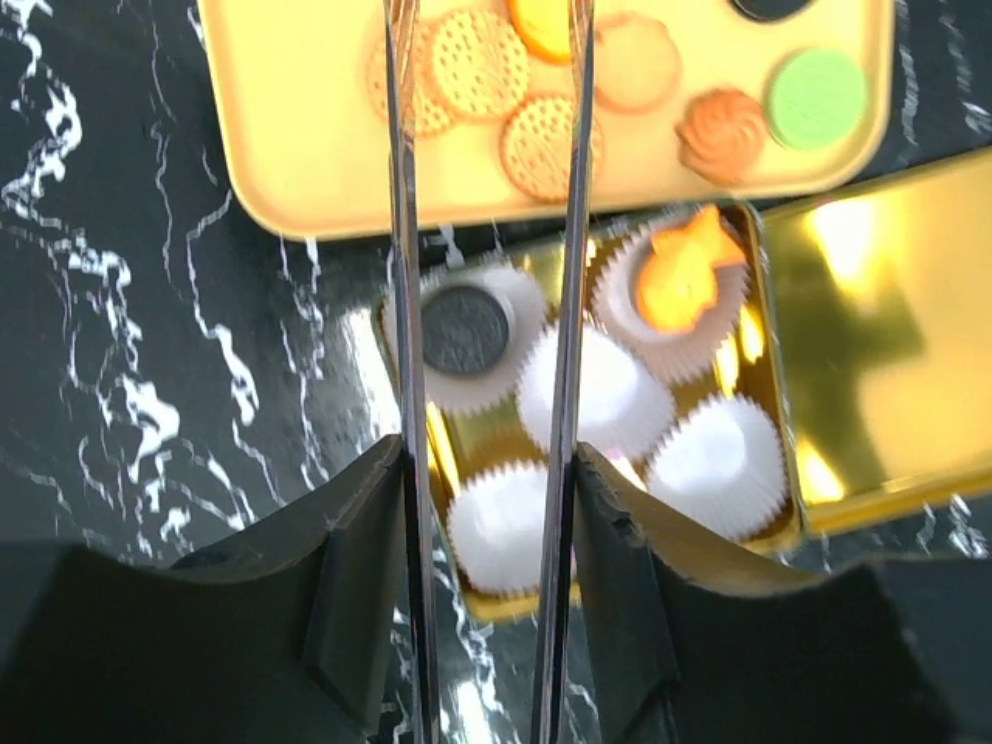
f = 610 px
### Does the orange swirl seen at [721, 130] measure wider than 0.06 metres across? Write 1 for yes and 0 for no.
0

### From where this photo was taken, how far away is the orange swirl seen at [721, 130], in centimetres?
27.7

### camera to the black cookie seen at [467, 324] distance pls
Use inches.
11.4

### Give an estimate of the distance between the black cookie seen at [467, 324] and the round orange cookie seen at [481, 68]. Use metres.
0.114

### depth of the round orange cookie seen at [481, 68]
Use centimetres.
26.5

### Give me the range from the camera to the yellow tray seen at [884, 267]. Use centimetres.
30.6

